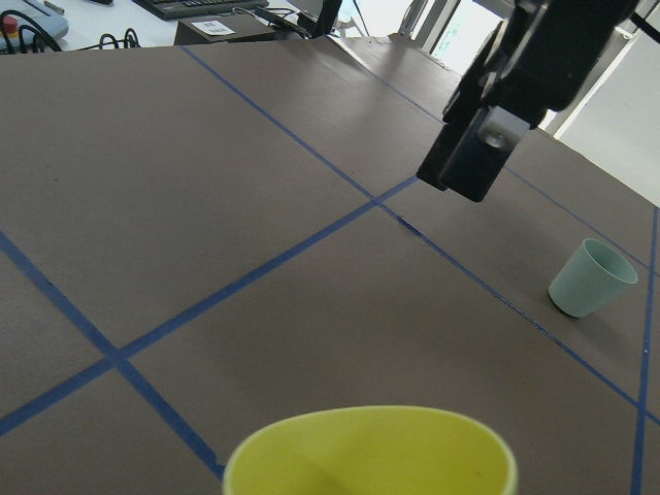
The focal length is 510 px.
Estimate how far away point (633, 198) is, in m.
1.059
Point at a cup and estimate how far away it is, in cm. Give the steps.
Position in the image: (596, 273)
Endpoints: (568, 313), (616, 253)
Apparent span = sqrt((616 - 568)^2 + (313 - 253)^2) = 77 px
Real span: about 9.8 cm
Distance = focal length * real span / apparent span = 510 * 9.8 / 77 = 64.9 cm
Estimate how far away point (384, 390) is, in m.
0.439
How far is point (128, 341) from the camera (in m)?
0.379
